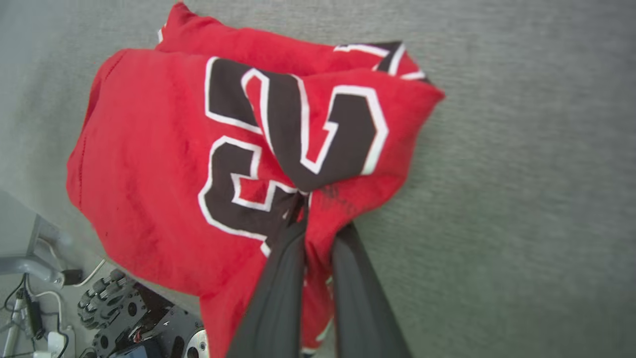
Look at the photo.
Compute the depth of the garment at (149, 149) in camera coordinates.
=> Looks like 0.132 m.
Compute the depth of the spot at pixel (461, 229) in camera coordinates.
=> Looks like 0.115 m.
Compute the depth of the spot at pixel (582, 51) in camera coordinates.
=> Looks like 0.103 m.
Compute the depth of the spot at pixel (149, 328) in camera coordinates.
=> Looks like 0.437 m.
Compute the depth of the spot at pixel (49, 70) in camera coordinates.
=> Looks like 0.251 m.
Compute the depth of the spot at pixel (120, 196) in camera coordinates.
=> Looks like 0.144 m.
